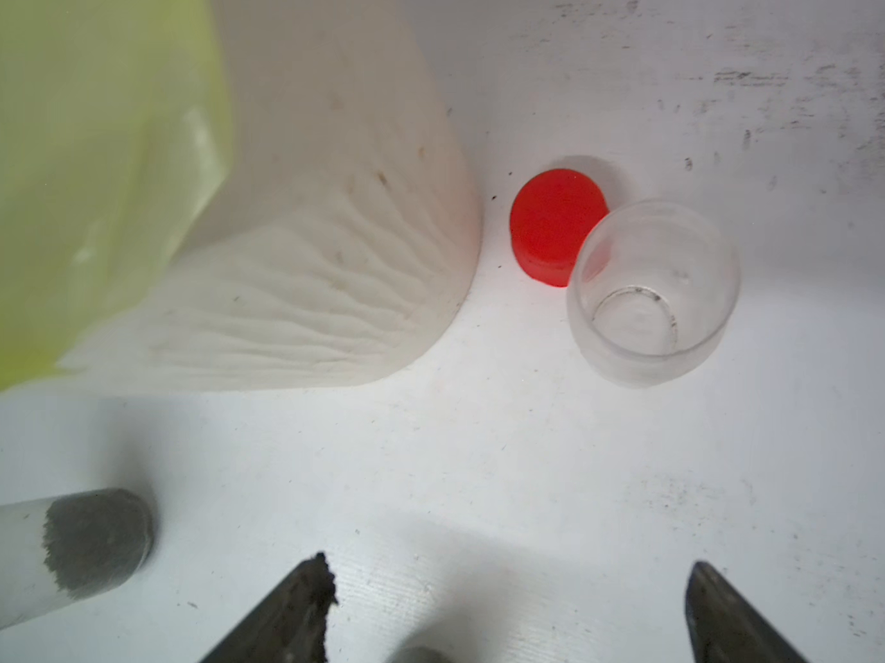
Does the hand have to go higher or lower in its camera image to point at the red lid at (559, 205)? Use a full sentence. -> For the fingers to point right at the red lid at (559, 205), the wrist-cam view says move up.
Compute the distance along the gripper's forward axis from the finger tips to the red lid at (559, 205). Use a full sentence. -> Depth-wise, along the approach, the red lid at (559, 205) lies in front of the fingers by 22.6 cm.
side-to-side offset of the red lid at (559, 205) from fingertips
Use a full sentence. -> The left/right displacement of the red lid at (559, 205) relative to the tool tip is 3.5 cm right.
